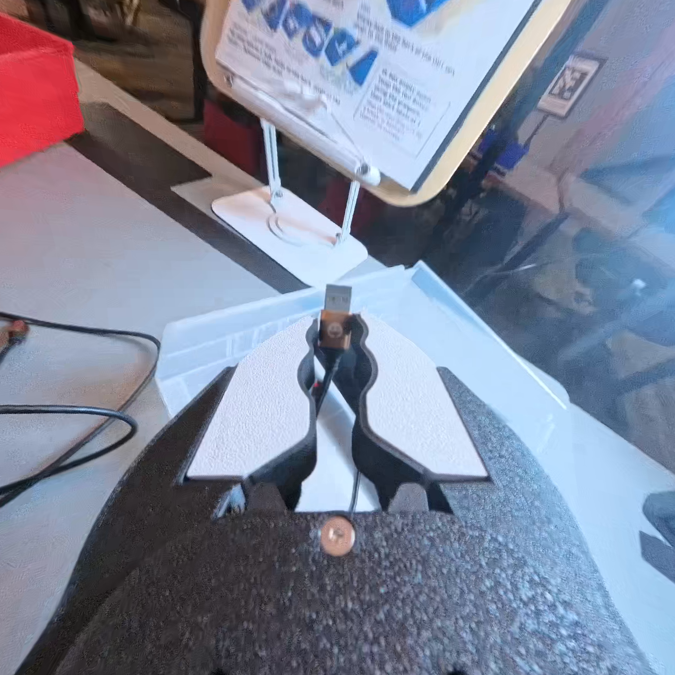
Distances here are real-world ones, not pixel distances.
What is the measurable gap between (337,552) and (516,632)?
0.03m

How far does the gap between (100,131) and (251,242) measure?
32.0 centimetres

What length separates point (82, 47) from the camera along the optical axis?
2.20 metres

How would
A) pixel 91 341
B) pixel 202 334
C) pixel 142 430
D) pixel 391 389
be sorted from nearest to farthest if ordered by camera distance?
1. pixel 391 389
2. pixel 202 334
3. pixel 142 430
4. pixel 91 341

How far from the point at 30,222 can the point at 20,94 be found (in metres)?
0.16

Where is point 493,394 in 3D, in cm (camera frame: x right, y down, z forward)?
(17.5, 6.4, 31.8)

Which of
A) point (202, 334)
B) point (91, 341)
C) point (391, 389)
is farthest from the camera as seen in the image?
point (91, 341)

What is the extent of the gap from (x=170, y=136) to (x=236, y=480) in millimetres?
662

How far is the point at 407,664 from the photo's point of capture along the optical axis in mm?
37

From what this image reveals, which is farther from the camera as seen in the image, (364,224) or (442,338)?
(364,224)

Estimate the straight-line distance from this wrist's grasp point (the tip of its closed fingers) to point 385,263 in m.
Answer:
1.71

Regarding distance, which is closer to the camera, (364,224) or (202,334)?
(202,334)

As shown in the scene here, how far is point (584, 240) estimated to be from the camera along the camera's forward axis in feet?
4.50

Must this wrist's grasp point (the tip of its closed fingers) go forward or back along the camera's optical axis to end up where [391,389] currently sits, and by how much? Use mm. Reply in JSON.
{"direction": "back", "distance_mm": 58}

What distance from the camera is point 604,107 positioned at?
5.800ft

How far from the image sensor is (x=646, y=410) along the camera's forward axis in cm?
180.4

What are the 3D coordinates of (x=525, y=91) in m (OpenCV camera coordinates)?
(0.587, -0.770, 0.887)

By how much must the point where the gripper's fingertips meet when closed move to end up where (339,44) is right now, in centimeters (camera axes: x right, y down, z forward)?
(0.2, -28.7, 14.1)

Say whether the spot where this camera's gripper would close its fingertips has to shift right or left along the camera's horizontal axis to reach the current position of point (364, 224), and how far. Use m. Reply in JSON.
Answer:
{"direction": "right", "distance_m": 0.179}

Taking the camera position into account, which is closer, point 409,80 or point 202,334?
point 202,334

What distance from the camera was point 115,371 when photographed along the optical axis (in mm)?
252

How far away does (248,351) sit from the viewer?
250 millimetres

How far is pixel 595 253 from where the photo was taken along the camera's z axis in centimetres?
140.3

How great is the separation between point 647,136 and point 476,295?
1349mm

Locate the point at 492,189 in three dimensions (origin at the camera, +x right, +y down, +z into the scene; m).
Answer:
(0.722, -0.689, 1.320)

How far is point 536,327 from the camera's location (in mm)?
1916

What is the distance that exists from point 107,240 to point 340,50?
0.33 m
